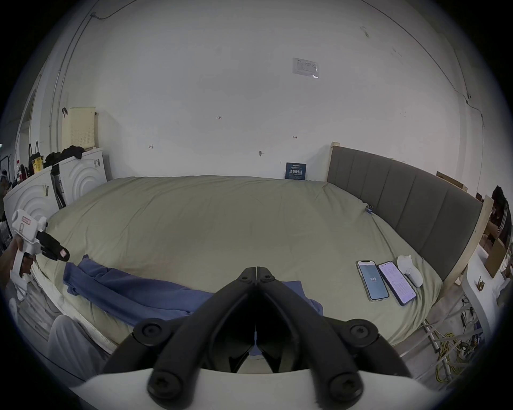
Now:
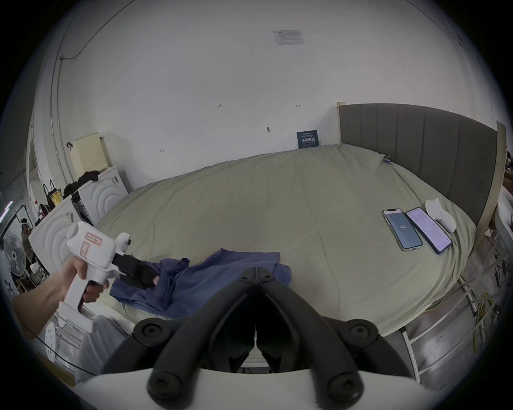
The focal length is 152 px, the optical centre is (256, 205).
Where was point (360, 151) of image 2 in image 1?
[344, 195]
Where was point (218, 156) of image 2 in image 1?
[205, 167]
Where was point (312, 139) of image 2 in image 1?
[299, 172]
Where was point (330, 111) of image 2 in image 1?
[323, 148]
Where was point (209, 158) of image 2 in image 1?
[196, 167]
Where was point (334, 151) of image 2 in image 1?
[319, 190]
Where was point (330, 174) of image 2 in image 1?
[313, 215]
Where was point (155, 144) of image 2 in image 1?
[146, 138]
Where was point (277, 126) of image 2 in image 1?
[270, 152]
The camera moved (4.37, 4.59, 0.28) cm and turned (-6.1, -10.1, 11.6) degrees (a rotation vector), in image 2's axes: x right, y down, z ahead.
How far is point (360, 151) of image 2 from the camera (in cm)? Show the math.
Match in image 1: (344, 195)
Lens distortion: too large to triangulate
Depth: about 68.6 cm
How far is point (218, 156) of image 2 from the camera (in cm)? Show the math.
Match in image 1: (205, 167)
Lens distortion: small
Corrected for the turn = (205, 167) rotated by (6.1, 10.1, -11.6) degrees = (224, 160)
Shift in x = 224 - 218 = 6 px, too small to triangulate
Depth: about 123.9 cm
